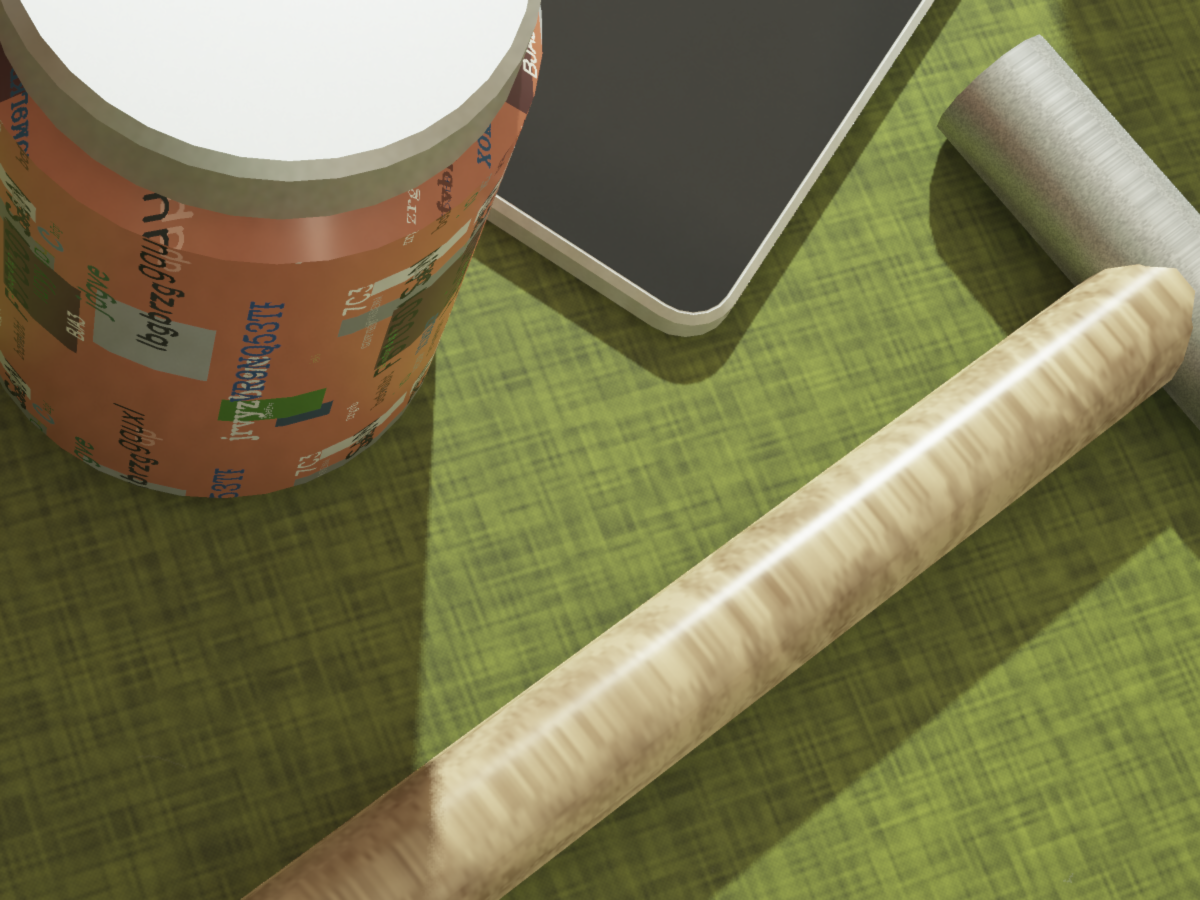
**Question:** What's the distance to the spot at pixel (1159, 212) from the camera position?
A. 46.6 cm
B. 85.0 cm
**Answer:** A

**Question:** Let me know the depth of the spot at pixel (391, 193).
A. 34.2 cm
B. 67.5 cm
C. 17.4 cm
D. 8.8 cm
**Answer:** A

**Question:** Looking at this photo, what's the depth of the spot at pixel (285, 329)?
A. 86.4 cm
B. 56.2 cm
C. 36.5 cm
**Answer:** C

